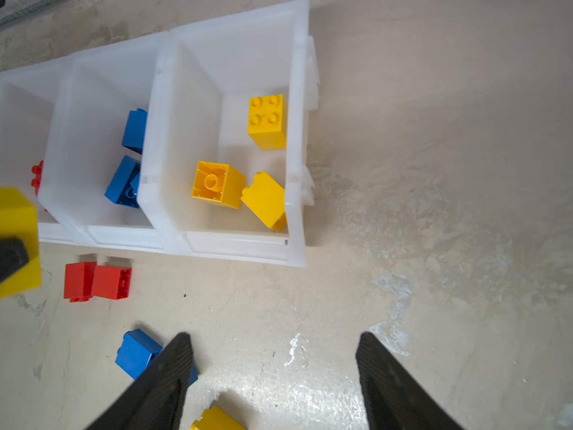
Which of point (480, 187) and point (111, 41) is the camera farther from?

point (111, 41)

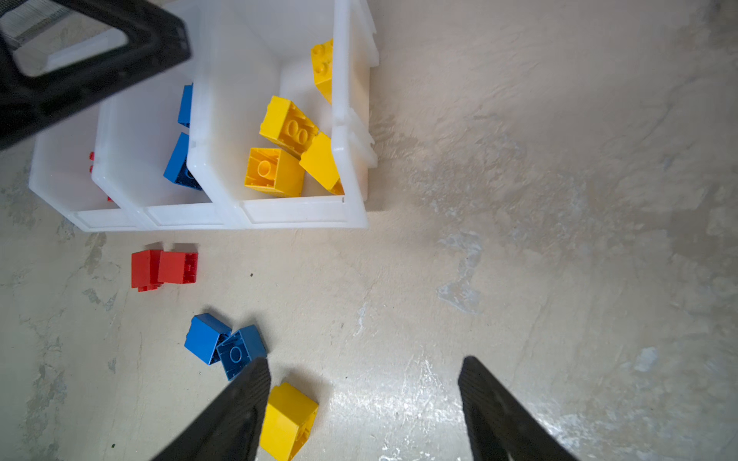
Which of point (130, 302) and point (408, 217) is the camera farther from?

point (130, 302)

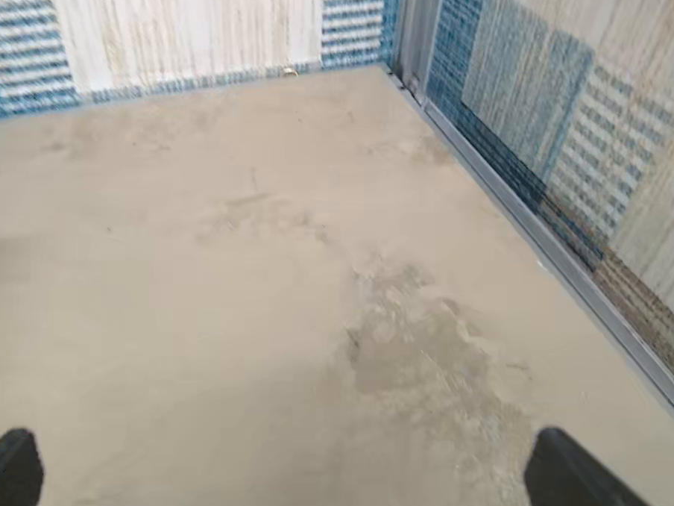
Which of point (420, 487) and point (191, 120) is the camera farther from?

point (191, 120)

